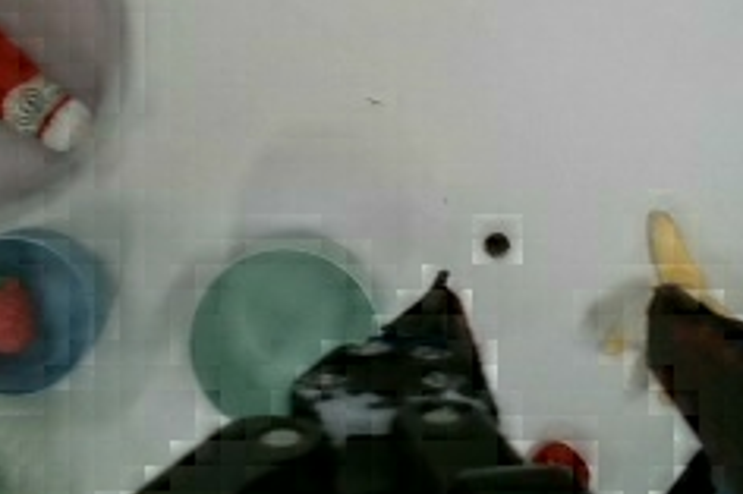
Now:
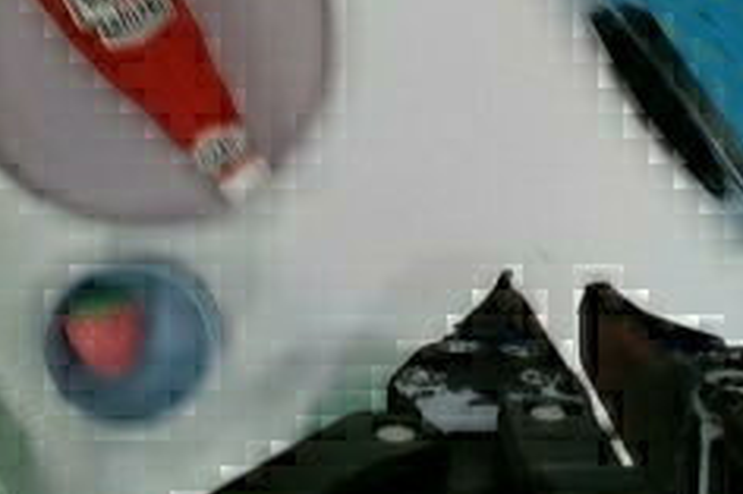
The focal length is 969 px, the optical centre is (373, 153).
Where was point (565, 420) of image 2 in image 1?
on the gripper
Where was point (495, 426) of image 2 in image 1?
on the gripper
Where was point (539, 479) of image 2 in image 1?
on the gripper
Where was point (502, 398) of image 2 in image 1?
on the gripper
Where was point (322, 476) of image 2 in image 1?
on the gripper
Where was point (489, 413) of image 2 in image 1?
on the gripper
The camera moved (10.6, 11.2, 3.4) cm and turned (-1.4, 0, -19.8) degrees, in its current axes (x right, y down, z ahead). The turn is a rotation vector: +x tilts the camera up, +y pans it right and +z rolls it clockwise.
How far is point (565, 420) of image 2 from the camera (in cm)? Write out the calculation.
In image 1: it moves with the camera, so can't triangulate
Estimated depth: about 11.0 cm
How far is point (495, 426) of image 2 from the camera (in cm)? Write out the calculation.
In image 1: it moves with the camera, so can't triangulate
Estimated depth: about 10.9 cm
